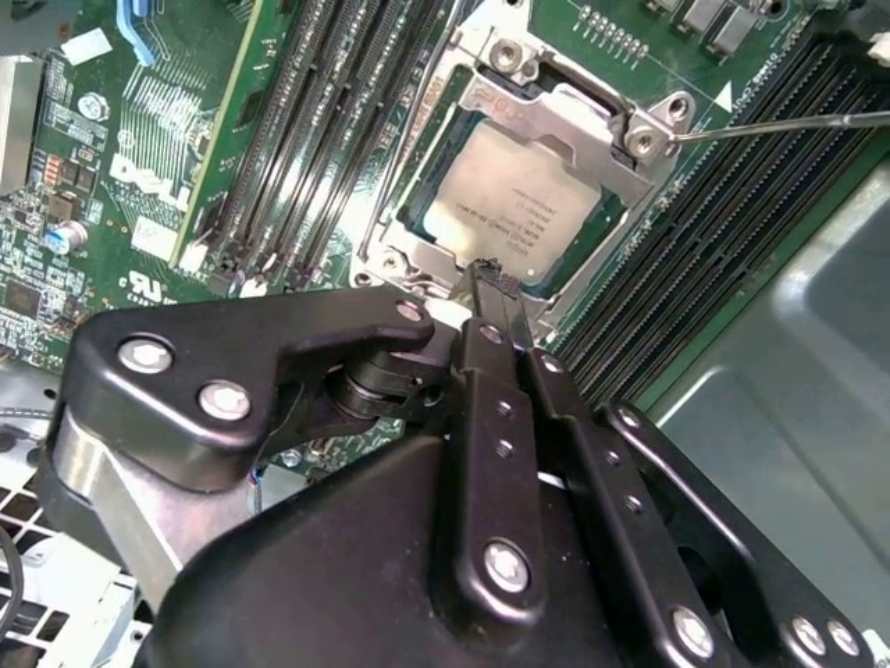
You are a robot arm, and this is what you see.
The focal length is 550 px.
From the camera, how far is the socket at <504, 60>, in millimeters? 147mm
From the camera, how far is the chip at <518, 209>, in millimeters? 164mm
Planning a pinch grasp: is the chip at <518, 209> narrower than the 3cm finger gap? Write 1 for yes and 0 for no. 0
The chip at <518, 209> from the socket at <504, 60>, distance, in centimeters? 4.1cm
